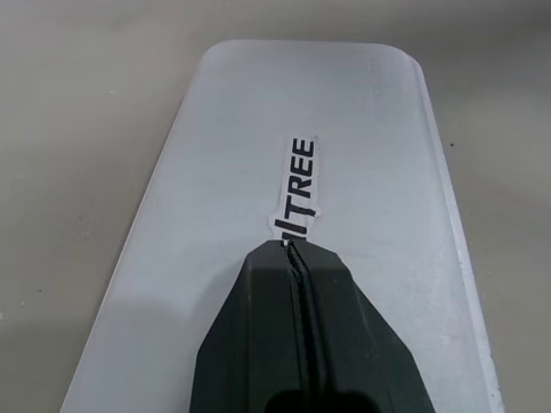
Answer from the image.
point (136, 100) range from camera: 19.8 cm.
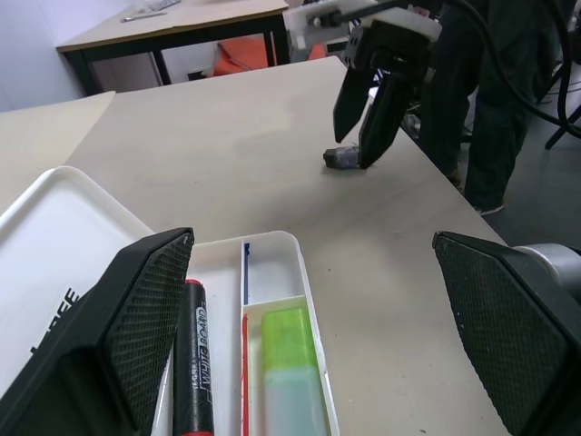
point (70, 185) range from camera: 19.8 cm.
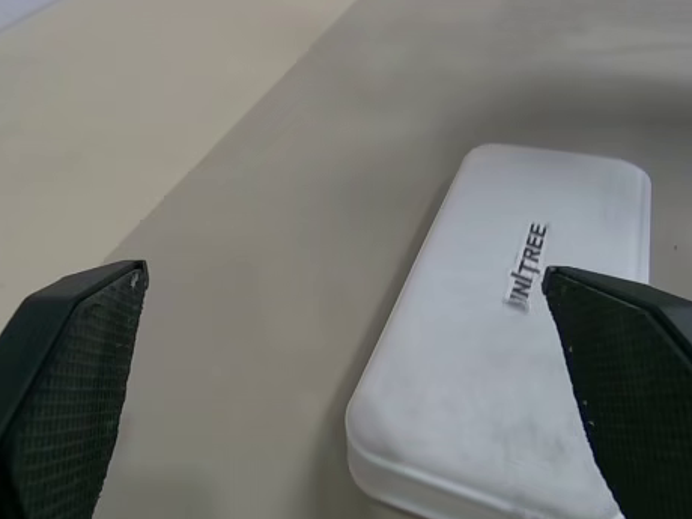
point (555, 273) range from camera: 10.4 cm.
